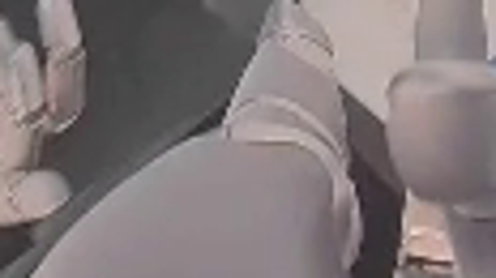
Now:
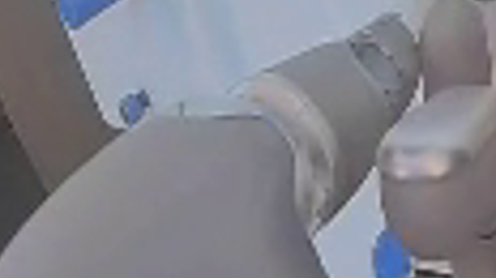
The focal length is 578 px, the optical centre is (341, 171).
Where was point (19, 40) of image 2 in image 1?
out of view
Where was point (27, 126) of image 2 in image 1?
out of view
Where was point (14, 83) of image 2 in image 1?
out of view
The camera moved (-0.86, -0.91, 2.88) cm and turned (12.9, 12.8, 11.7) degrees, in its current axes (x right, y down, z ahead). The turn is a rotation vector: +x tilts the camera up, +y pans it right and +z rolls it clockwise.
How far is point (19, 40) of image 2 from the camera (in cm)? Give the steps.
Match in image 1: out of view, so can't triangulate
Depth ≈ 46.0 cm
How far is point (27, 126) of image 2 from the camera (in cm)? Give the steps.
Match in image 1: out of view, so can't triangulate
Depth ≈ 56.9 cm
